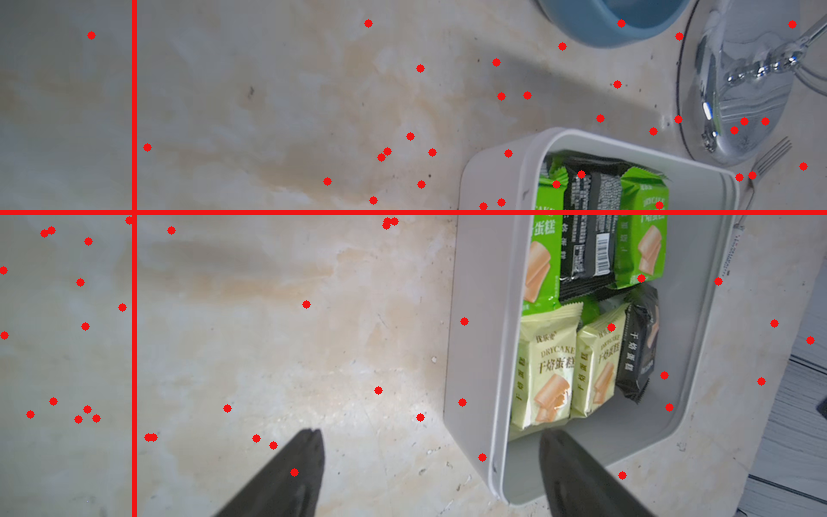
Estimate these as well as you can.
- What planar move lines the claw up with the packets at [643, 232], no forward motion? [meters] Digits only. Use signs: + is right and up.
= [+0.142, +0.024]
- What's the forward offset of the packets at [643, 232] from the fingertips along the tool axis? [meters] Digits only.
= 0.111
